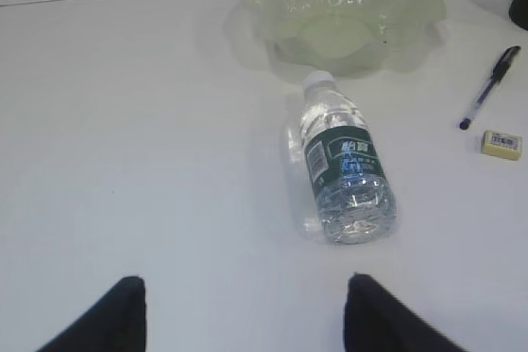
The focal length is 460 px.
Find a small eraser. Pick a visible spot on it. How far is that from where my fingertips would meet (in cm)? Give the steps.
Where the fingertips would meet: pixel (244, 308), depth ≈ 12.0 cm
Small eraser: pixel (502, 144), depth ≈ 43.2 cm
Forward = object depth − fingertip depth = 43.2 − 12.0 = 31.2 cm
Right of the fingertips ≈ 24.3 cm
Down from the fingertips ≈ -7.0 cm
Total distance = √(forward² + right² + down²) = √(31.2² + 24.3² + (-7.0)²) = 40.2 cm
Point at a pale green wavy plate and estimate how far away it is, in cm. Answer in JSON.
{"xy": [349, 13], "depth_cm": 58.7}
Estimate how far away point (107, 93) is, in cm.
52.4
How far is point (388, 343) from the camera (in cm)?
8.9
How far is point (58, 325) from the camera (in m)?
0.36
